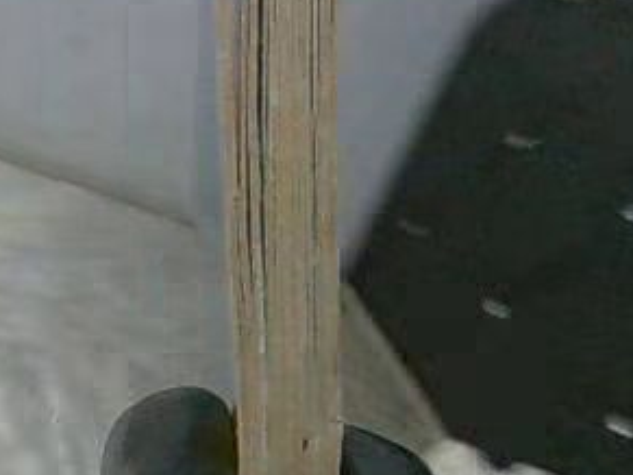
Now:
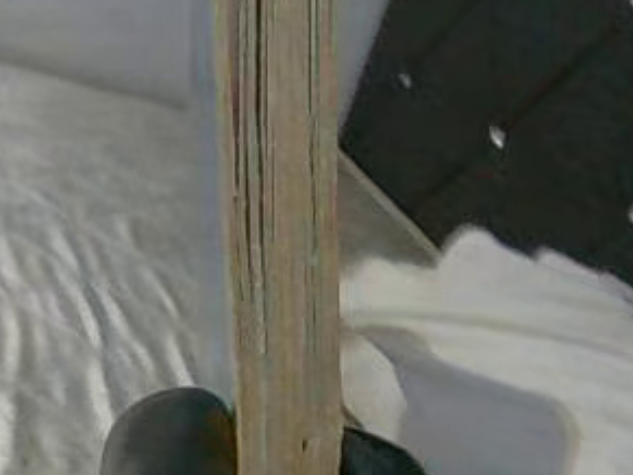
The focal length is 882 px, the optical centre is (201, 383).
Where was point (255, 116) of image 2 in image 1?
moved
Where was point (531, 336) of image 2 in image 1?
out of view
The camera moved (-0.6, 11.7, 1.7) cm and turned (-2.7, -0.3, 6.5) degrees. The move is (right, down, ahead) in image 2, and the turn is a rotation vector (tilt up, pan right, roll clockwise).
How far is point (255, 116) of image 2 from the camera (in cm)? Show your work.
Match in image 1: it moved, so can't triangulate
Depth ≈ 7.4 cm
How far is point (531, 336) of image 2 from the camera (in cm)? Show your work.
Match in image 1: out of view, so can't triangulate
Depth ≈ 60.3 cm
